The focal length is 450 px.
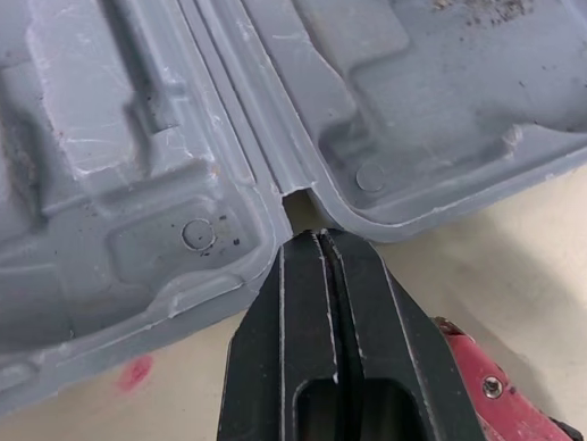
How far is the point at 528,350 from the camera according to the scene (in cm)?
11.7

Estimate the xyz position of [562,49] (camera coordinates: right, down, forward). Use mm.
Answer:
(83, -53, 140)

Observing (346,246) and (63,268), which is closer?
(346,246)

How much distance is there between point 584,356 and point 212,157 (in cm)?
10.9

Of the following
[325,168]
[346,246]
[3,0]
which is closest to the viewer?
[346,246]

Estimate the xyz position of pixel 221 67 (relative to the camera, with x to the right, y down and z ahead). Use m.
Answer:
(-0.018, -0.038, 0.109)

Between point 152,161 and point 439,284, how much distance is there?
3.13 inches

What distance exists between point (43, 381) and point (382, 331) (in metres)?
0.066

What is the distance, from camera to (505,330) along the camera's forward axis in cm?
11.7

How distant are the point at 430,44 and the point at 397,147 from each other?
3.7 cm

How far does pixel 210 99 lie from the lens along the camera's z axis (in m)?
0.106

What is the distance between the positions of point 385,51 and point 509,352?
0.089 meters

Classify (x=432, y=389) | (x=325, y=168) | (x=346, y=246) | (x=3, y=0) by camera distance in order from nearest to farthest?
(x=432, y=389) < (x=346, y=246) < (x=325, y=168) < (x=3, y=0)

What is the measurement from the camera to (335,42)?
12.8 cm

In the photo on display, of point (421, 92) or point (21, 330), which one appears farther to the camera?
point (421, 92)

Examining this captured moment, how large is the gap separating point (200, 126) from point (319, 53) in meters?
0.041

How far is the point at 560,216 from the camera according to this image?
0.126 meters

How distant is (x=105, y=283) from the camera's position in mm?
108

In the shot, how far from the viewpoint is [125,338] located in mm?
89

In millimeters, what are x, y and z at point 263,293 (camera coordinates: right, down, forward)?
(-5, 12, 73)

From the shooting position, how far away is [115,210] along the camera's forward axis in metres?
0.113

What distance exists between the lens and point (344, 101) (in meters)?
0.117

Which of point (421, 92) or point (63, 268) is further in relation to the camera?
point (421, 92)
